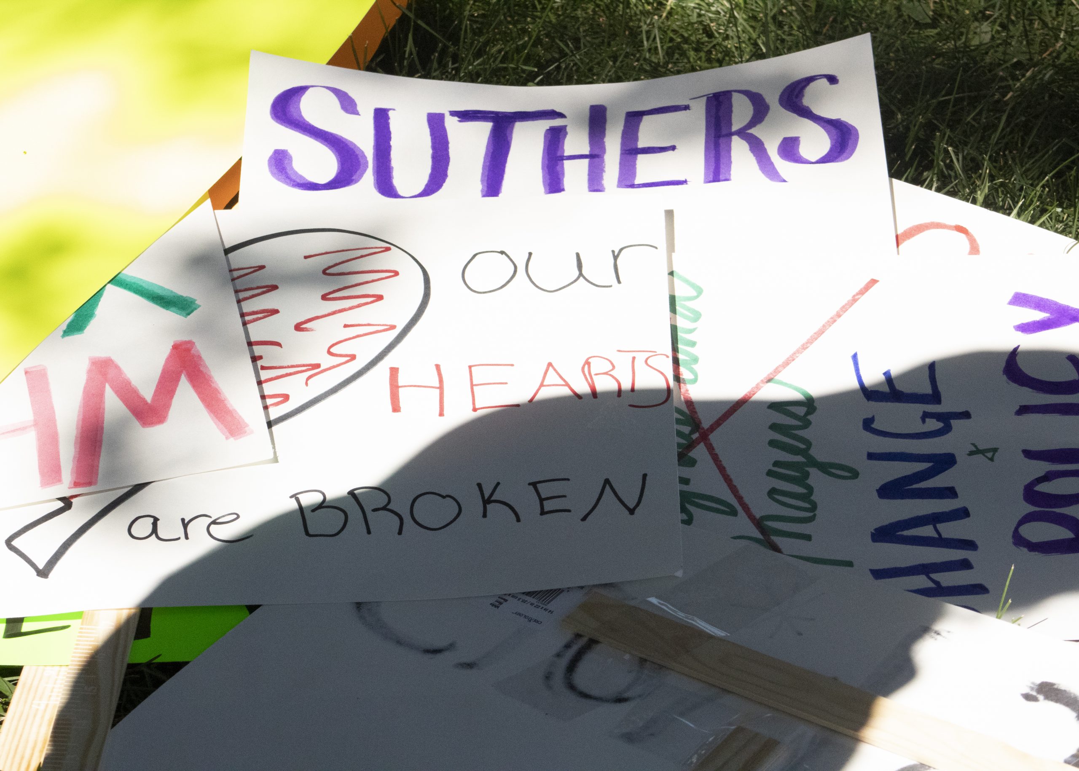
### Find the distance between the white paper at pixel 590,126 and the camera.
About 1.62 metres from the camera.

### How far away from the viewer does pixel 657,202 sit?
That's 1.52 metres.

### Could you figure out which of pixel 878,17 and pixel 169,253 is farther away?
I'd go with pixel 878,17.

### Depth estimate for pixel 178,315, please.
That's 1.44 metres.

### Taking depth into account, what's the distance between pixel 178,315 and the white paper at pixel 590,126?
Estimated: 0.50 metres.

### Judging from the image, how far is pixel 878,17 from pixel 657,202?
roughly 0.71 metres

